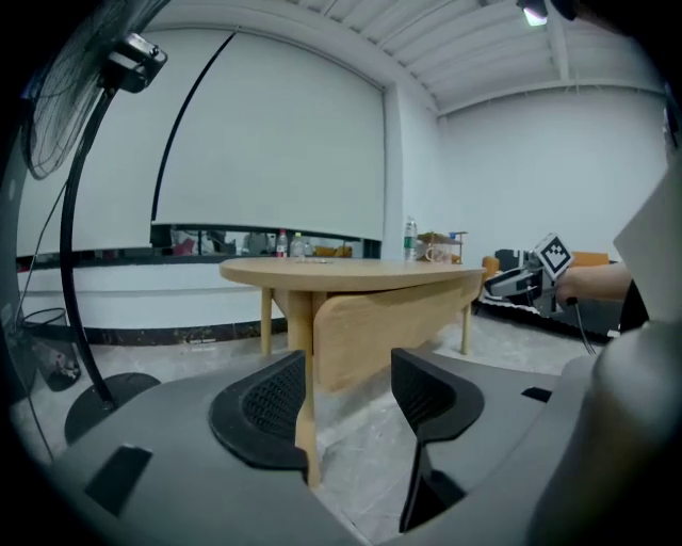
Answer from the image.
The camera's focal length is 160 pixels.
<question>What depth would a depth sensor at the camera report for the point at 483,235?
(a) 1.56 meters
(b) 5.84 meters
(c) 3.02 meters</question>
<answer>a</answer>
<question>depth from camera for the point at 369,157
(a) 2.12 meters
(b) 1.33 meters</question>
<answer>b</answer>
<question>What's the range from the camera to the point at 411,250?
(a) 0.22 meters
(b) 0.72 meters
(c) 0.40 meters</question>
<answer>b</answer>
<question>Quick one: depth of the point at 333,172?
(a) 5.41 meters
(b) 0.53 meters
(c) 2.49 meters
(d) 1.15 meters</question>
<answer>d</answer>
